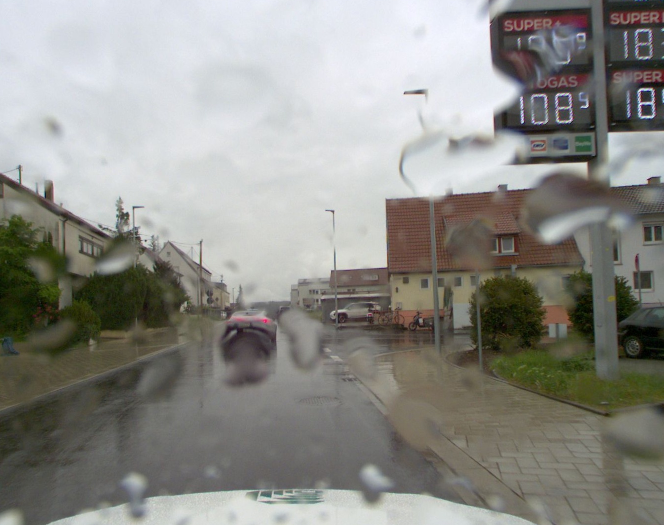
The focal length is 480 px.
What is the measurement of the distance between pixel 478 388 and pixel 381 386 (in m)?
1.69

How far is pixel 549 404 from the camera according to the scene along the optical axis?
7.42 m

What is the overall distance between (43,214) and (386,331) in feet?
70.7

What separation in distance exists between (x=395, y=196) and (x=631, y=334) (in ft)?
26.4

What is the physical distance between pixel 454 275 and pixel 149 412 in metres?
28.3

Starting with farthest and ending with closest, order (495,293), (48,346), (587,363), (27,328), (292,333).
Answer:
(292,333) → (27,328) → (48,346) → (495,293) → (587,363)

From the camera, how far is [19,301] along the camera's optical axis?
20.0m

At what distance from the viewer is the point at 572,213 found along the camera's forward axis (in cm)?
3432

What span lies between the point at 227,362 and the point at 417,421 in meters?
14.9

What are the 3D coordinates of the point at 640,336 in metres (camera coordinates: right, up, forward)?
(8.02, -1.99, 13.59)

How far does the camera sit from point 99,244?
3166 cm

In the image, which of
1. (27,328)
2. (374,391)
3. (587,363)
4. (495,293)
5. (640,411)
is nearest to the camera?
(640,411)

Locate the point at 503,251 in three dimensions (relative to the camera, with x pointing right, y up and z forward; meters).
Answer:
(11.01, 0.53, 33.42)

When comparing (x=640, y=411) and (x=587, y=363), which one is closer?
(x=640, y=411)

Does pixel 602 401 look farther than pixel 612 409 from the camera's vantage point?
Yes

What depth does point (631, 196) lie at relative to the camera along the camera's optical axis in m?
34.7

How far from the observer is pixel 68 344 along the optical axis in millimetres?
20455

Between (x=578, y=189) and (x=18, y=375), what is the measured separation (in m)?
36.9

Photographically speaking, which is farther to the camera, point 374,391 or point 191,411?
point 374,391

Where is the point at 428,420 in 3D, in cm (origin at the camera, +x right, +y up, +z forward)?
(124, -208, 637)

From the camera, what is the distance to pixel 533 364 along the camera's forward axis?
9.73 m

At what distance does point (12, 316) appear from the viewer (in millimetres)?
20625

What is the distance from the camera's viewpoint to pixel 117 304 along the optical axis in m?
26.2
